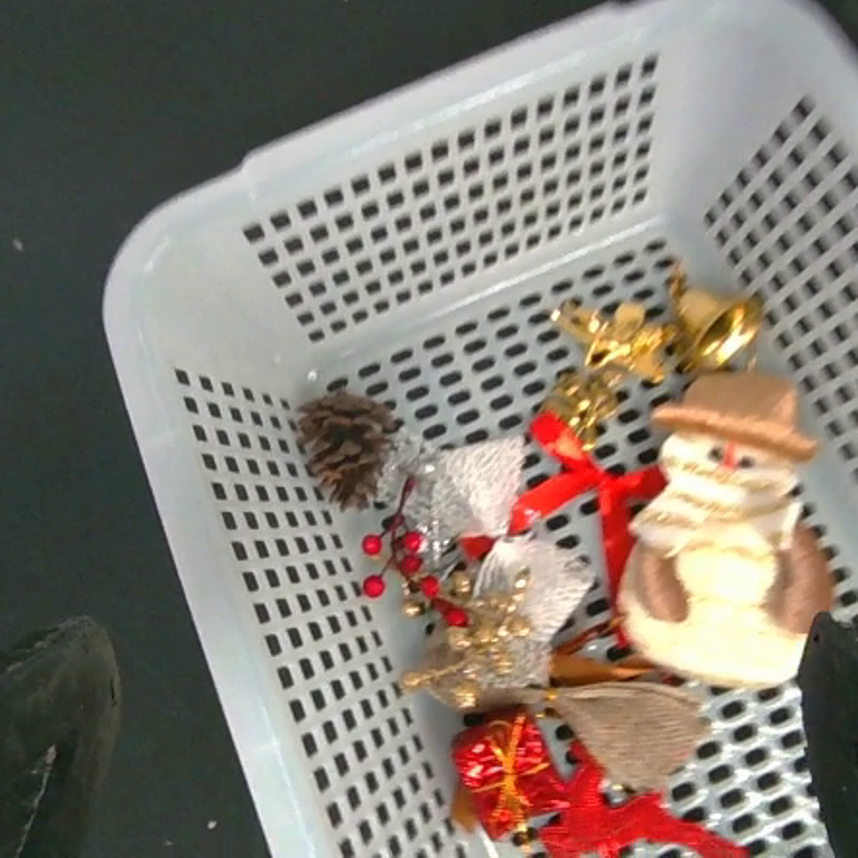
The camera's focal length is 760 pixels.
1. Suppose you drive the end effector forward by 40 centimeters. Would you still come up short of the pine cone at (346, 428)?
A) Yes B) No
B) No
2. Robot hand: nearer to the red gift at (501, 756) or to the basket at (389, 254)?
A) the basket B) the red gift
B) the red gift
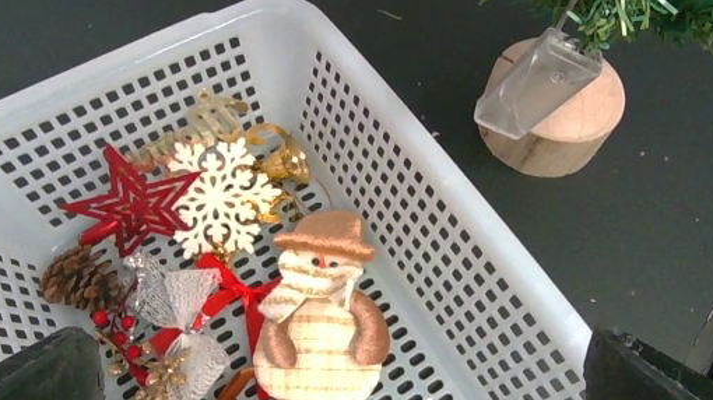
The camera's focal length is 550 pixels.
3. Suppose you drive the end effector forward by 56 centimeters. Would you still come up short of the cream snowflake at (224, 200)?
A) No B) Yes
A) No
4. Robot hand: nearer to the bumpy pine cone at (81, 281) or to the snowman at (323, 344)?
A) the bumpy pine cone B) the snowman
B) the snowman
